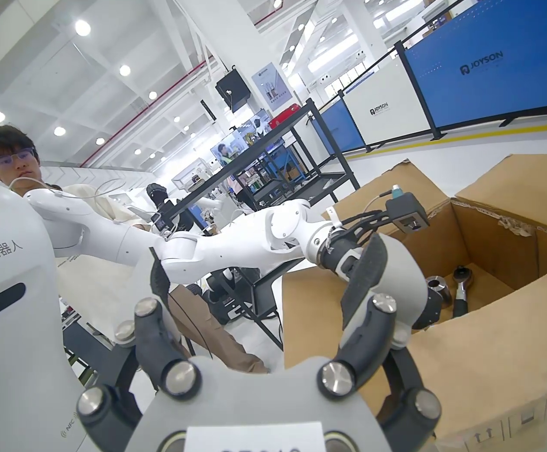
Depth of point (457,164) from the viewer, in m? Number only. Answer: 1.716
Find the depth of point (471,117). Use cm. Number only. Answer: 206.4
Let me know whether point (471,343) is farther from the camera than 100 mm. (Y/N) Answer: Y
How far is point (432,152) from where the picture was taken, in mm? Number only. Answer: 2139
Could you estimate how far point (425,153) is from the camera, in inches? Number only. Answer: 87.0
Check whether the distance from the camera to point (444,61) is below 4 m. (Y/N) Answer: Y
